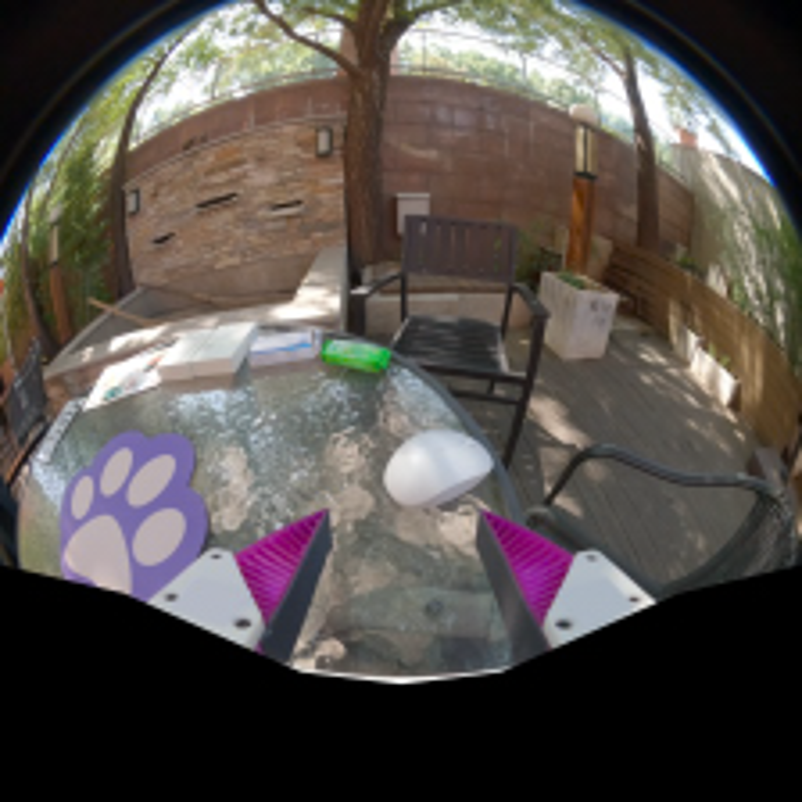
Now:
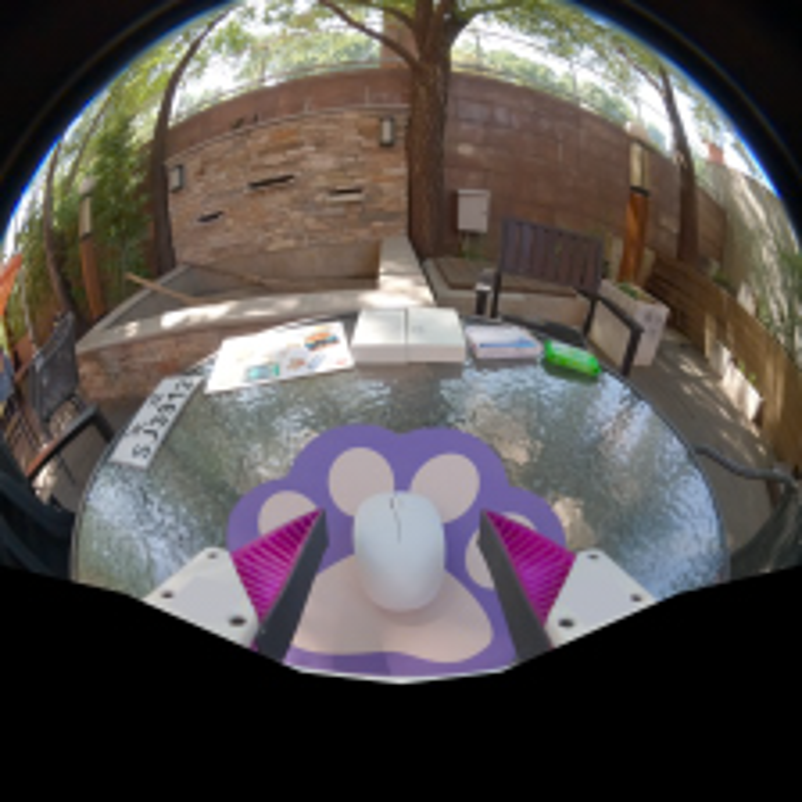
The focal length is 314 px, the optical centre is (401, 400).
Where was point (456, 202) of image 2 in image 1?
[395, 206]
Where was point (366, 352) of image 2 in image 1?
[165, 371]
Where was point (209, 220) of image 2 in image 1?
[162, 241]
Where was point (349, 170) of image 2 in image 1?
[288, 183]
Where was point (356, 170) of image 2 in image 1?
[295, 182]
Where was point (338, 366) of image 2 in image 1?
[151, 385]
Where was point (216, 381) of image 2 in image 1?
[90, 401]
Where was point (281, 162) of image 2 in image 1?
[225, 181]
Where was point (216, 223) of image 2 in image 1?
[168, 245]
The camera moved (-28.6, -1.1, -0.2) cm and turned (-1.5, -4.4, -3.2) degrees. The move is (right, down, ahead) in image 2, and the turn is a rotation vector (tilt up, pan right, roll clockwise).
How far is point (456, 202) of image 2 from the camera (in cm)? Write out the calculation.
In image 1: (395, 206)
Lens distortion: too large to triangulate
Depth ≈ 269.3 cm
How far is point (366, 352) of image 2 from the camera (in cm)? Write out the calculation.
In image 1: (165, 371)
Lens distortion: too large to triangulate
Depth ≈ 40.6 cm
